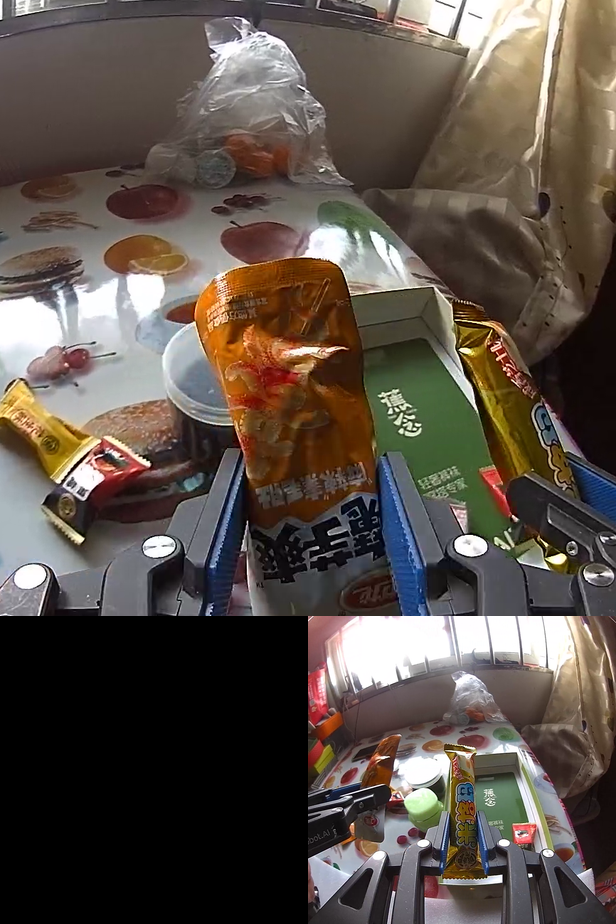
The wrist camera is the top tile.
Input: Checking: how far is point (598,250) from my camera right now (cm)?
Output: 58.4cm.
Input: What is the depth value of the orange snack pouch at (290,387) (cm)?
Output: 11.5cm.
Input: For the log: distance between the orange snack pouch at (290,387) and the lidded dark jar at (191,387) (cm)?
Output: 11.3cm.
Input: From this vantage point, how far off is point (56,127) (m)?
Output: 0.476m.
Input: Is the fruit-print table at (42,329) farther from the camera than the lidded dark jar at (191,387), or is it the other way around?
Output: The fruit-print table.
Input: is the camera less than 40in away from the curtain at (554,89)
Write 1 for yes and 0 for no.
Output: 1
